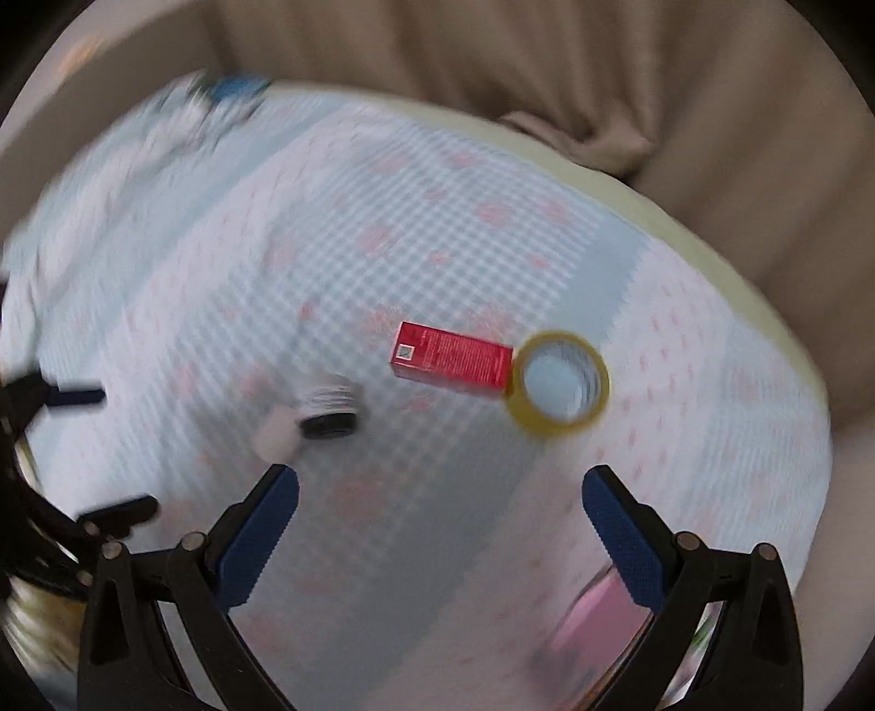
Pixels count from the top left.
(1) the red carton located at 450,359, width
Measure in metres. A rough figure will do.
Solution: 0.05 metres
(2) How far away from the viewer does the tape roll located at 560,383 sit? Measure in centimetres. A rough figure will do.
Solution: 31 centimetres
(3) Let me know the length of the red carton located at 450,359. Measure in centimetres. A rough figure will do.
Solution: 10 centimetres
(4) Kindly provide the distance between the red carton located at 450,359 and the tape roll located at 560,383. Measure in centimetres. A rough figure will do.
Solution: 12 centimetres
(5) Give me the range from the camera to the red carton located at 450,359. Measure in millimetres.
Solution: 283 millimetres
